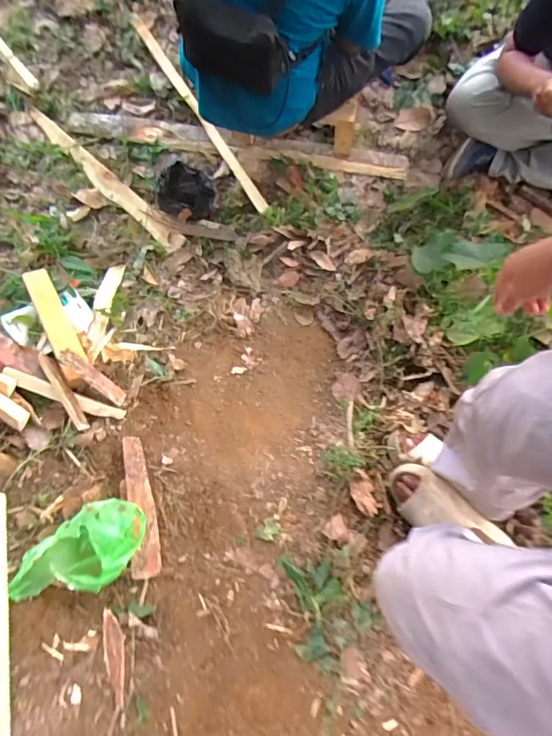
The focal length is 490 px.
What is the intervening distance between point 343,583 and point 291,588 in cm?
10.0

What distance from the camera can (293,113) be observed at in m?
1.23

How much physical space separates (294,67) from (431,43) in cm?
74.4

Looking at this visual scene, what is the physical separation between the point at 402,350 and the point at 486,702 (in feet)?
2.79

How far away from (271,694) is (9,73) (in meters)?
1.91

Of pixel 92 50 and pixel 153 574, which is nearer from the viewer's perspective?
pixel 153 574

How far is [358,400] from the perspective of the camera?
1.17 metres

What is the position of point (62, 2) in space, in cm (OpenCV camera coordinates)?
(-72.0, -123.7, 166.6)

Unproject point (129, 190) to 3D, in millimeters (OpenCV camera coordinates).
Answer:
(-423, -513, 1425)

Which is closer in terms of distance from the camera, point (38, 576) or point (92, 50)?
point (38, 576)

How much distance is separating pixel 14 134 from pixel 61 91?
0.21m

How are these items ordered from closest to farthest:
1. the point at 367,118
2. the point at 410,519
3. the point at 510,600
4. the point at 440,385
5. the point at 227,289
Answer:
the point at 510,600 → the point at 410,519 → the point at 440,385 → the point at 227,289 → the point at 367,118

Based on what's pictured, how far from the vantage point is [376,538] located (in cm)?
101.1

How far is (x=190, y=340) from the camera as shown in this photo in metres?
1.25

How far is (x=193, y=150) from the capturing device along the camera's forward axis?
1.53 meters

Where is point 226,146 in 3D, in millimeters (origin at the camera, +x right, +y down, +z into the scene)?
(-153, -691, 1534)

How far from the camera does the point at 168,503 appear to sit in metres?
1.01

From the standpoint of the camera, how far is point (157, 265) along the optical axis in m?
1.38

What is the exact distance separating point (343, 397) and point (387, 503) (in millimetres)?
276

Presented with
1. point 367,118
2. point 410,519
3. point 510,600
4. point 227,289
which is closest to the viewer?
point 510,600

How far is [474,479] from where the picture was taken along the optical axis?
0.88 metres

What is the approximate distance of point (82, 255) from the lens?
130.1 cm

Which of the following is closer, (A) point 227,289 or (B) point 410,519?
(B) point 410,519
